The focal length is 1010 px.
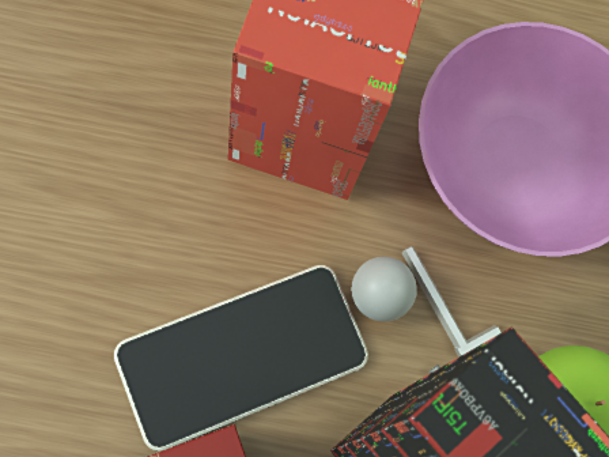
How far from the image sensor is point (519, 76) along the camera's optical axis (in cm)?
71.6

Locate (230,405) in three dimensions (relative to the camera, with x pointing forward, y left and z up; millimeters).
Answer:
(648, 47, -113)

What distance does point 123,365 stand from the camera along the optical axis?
0.649 m

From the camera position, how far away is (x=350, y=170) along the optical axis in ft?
2.104

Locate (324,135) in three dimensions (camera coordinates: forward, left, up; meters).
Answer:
(0.598, -0.012, 0.055)

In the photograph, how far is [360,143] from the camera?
0.592m

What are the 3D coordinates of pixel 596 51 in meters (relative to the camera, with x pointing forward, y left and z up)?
(0.688, -0.201, 0.122)

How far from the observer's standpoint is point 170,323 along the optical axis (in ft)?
2.164

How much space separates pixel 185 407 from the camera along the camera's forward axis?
2.118 ft

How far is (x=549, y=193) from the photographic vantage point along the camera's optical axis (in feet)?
2.328

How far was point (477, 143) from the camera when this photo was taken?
715 mm

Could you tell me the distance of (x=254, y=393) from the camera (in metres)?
0.652
